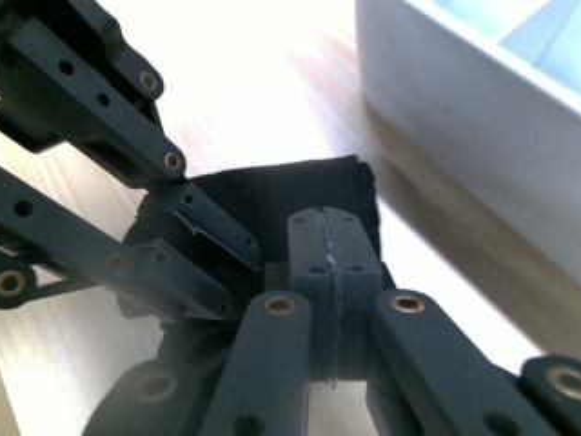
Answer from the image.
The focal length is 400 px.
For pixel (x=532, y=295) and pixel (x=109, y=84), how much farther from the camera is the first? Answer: 58 mm.
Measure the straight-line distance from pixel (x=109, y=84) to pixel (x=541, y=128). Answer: 107 mm.
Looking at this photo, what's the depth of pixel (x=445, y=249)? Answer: 158 mm.
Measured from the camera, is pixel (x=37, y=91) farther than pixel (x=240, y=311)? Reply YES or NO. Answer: NO.
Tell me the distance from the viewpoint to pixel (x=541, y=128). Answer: 101 mm.
